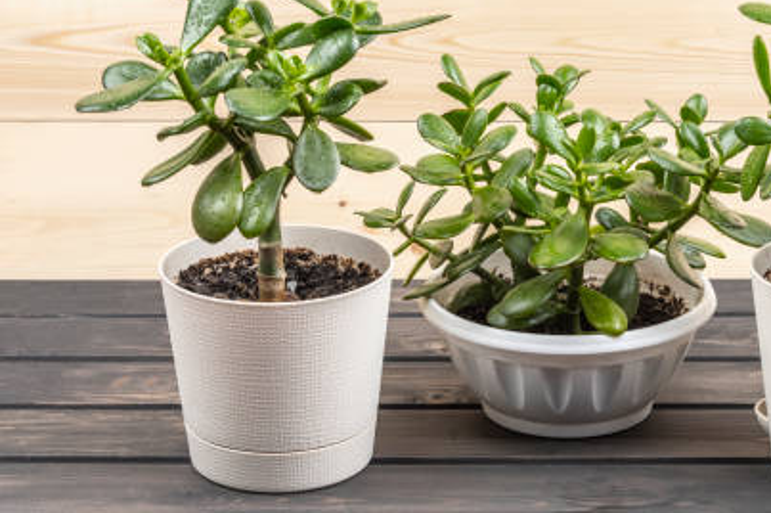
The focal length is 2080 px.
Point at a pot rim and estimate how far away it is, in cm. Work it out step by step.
Location: (572, 343)
Edges: (427, 320), (714, 312)
Span in the image = √((714 − 427)² + (320 − 312)²) = 287 px
Actual span ≈ 19.0 cm
Distance = focal length × actual span ÷ span in the image = 2080 × 19.0 ÷ 287 = 137.7 cm
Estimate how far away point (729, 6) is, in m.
1.875
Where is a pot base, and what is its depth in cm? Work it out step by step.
Location: (282, 464)
Edges: (196, 468), (372, 456)
Span in the image = √((372 − 196)² + (468 − 456)²) = 176 px
Actual span ≈ 11.4 cm
Distance = focal length × actual span ÷ span in the image = 2080 × 11.4 ÷ 176 = 134.7 cm
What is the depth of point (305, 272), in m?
1.429
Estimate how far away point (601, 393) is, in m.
1.398
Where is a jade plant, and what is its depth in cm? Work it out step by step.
Location: (563, 201)
Edges: (360, 213), (766, 224)
Span in the image = √((766 − 360)² + (224 − 213)²) = 406 px
Actual span ≈ 27.3 cm
Distance = focal length × actual span ÷ span in the image = 2080 × 27.3 ÷ 406 = 139.9 cm
